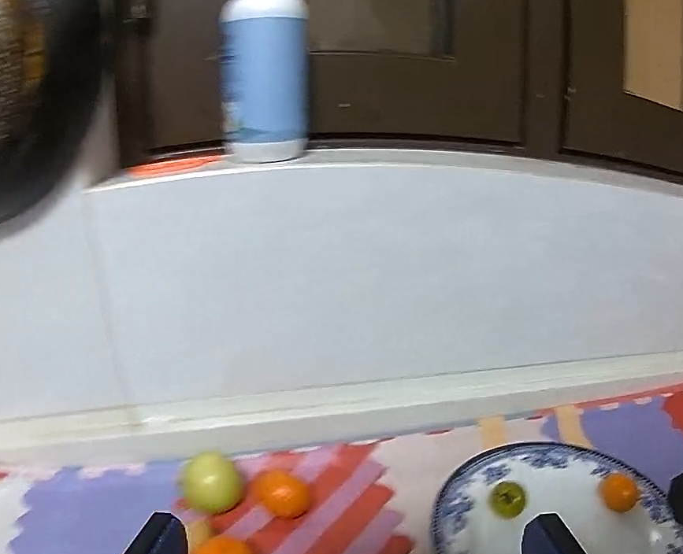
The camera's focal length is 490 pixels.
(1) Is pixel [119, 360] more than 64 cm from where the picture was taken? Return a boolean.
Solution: false
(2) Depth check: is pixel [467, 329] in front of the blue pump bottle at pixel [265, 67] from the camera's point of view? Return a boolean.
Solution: false
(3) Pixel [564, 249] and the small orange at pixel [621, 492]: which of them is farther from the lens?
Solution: pixel [564, 249]
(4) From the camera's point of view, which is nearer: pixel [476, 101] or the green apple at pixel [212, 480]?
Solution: the green apple at pixel [212, 480]
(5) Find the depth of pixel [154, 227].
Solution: approximately 33.2 cm
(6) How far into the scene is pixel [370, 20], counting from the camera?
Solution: approximately 38.7 cm
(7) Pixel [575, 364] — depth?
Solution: approximately 44.5 cm
